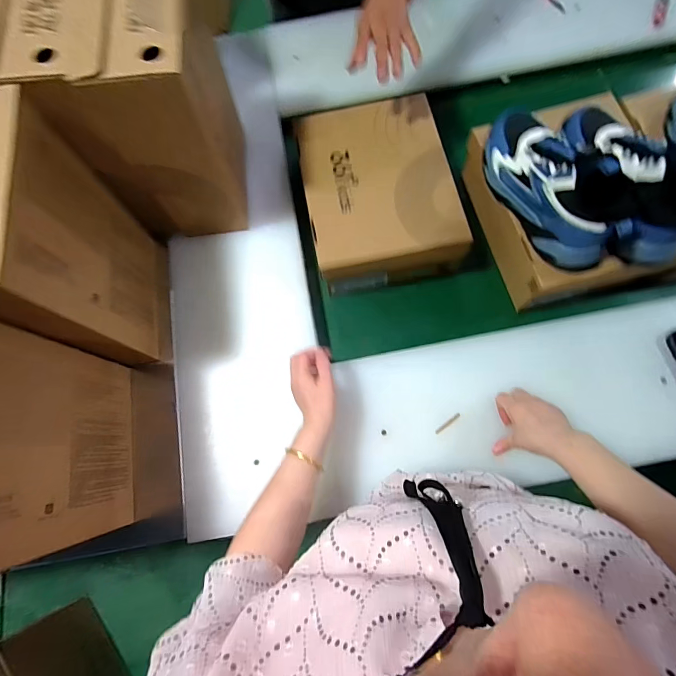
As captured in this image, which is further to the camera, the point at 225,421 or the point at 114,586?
the point at 114,586

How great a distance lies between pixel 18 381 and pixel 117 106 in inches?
13.08

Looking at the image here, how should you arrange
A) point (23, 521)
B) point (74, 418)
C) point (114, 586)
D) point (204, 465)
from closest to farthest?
point (23, 521)
point (74, 418)
point (204, 465)
point (114, 586)

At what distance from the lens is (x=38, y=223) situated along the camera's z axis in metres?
0.411

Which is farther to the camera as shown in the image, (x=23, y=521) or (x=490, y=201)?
(x=490, y=201)

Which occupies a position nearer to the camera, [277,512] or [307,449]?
[277,512]

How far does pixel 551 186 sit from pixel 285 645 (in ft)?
1.890

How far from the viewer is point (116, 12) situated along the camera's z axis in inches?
16.92

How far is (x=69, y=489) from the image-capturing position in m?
0.451

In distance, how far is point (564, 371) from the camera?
613mm

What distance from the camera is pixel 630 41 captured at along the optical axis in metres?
0.765

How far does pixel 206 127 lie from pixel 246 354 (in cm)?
34.1

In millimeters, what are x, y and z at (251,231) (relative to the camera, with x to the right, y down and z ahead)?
(-161, -198, 692)

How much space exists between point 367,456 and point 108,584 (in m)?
1.227

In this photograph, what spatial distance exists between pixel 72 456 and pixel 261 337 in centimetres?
30.7

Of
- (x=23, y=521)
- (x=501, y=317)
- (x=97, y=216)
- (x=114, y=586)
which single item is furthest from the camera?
(x=114, y=586)

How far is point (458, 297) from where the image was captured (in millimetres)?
677

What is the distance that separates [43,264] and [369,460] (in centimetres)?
49.2

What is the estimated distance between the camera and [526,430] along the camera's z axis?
499 millimetres

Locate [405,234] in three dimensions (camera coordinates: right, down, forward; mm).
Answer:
(110, -168, 603)

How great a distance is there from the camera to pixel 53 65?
1.353 feet

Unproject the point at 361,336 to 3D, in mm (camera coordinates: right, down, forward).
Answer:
(43, -2, 678)

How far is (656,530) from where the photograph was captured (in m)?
0.360
